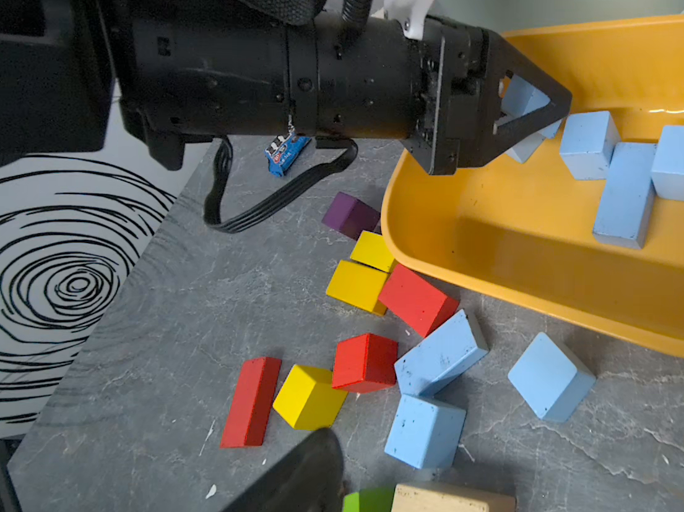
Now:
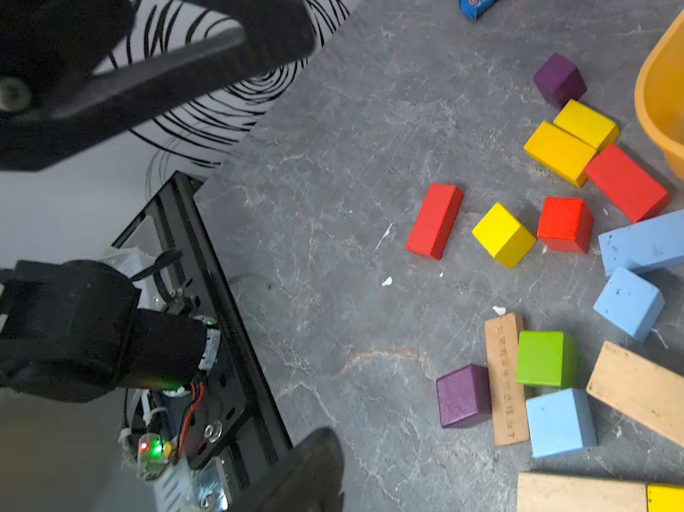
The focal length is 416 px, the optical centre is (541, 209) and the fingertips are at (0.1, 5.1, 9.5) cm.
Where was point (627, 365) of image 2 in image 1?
[417, 505]
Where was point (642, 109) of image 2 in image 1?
[382, 235]
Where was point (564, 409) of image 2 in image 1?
out of view
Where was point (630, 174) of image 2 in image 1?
[416, 289]
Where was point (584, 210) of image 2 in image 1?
[377, 342]
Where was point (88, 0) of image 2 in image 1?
out of view
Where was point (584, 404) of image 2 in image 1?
out of view
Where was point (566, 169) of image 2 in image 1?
[363, 302]
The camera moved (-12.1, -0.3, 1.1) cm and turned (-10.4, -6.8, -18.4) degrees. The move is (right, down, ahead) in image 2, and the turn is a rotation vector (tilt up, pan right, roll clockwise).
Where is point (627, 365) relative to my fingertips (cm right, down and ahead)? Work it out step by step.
Match in image 1: (417, 505)
Lens distortion: small
With the camera's turn undone = (417, 505) rotated by (10.4, 6.8, 18.4) degrees = (413, 358)
Disparity in x = 413 - 627 = -214 px
Pixels from centre = 413 - 541 = -128 px
Depth = (focal length × move right - pixels from centre × move ahead) / disparity = (416 × (-12.1) - (-128) × 1.1) / (-214) = (-5033.6 - (-140.8)) / (-214) = -4892.8 / (-214) = 22.9 cm
Right of the camera ≈ 4.8 cm
Down from the camera ≈ 8.0 cm
From the fingertips = (right, down, depth) - fingertips = (4.8, 8.0, 22.9) - (0.1, 5.1, 9.5) = (4.7, 2.9, 13.4) cm
Would the fingertips close on that exact spot? no
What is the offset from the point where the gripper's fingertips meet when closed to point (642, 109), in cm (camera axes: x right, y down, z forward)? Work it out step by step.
Match in image 1: (382, 235)
Lens distortion: small
With the camera's turn undone = (382, 235) rotated by (10.4, 6.8, 18.4) degrees = (446, 118)
Disparity in x = 446 - 642 = -196 px
Pixels from centre = 446 - 541 = -95 px
Depth = (focal length × move right - pixels from centre × move ahead) / disparity = (416 × (-12.1) - (-95) × 1.1) / (-196) = (-5033.6 - (-104.5)) / (-196) = -4929.1 / (-196) = 25.1 cm
Right of the camera ≈ 6.1 cm
Down from the camera ≈ -5.6 cm
From the fingertips = (right, down, depth) - fingertips = (6.1, -5.6, 25.1) - (0.1, 5.1, 9.5) = (6.0, -10.7, 15.6) cm
Would the fingertips close on that exact spot? no
